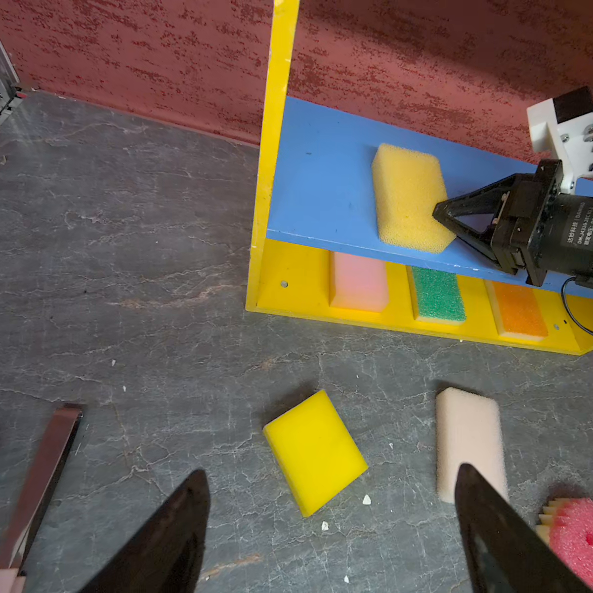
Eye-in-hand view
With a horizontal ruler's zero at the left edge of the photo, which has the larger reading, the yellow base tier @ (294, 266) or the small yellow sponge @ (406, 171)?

The small yellow sponge

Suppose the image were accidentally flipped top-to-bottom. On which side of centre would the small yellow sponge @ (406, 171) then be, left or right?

Right

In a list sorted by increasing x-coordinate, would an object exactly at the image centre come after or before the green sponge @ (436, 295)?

Before

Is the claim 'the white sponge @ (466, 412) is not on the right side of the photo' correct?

No

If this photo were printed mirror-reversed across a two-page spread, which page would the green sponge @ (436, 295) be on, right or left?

Left

